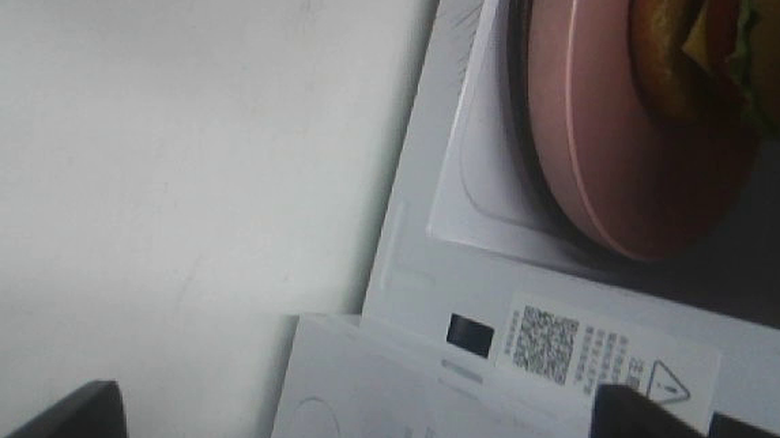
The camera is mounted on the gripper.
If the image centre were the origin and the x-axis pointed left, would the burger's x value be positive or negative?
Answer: negative
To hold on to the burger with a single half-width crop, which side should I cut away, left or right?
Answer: left
